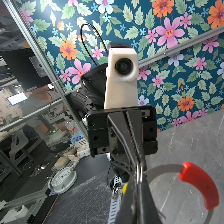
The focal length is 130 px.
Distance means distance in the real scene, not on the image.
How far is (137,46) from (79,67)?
0.328m

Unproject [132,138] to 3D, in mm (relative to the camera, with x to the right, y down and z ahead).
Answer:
(23, 25, 130)

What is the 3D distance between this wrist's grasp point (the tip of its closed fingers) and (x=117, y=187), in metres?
0.513

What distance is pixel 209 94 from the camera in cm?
65.7

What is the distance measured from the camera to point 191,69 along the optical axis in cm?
62.8

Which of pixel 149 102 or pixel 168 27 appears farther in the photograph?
pixel 149 102

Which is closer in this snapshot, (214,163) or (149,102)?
(214,163)

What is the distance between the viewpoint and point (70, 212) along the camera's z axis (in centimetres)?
57.0

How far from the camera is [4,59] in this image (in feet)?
2.445

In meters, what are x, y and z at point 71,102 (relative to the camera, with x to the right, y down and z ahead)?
(-0.134, -0.032, 0.473)

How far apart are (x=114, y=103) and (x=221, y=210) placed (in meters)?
0.416

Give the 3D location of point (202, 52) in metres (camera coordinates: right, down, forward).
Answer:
(0.486, -0.302, 0.585)

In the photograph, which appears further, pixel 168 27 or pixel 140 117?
pixel 168 27

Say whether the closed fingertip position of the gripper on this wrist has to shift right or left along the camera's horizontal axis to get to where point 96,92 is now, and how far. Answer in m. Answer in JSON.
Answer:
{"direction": "left", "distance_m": 0.045}

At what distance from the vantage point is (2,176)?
3.018m

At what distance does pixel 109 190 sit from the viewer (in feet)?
1.840

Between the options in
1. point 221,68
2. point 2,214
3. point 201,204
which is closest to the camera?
point 201,204

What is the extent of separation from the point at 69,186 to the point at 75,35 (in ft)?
2.325

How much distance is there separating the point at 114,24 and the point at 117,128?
2.085ft

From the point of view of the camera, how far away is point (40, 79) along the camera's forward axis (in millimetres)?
851

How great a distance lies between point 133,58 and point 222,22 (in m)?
0.734

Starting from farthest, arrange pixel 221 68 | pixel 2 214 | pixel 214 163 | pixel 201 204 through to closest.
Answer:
pixel 2 214 > pixel 221 68 > pixel 214 163 > pixel 201 204

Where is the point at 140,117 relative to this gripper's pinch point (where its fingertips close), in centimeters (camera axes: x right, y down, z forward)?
(1.8, -4.2, 6.2)

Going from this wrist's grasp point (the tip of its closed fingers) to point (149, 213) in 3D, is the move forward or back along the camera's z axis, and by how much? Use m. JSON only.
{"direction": "back", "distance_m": 0.035}

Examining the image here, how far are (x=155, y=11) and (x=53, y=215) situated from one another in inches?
38.44

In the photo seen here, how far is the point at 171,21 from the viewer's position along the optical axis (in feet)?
1.844

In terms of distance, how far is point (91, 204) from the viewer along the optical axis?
55.2 cm
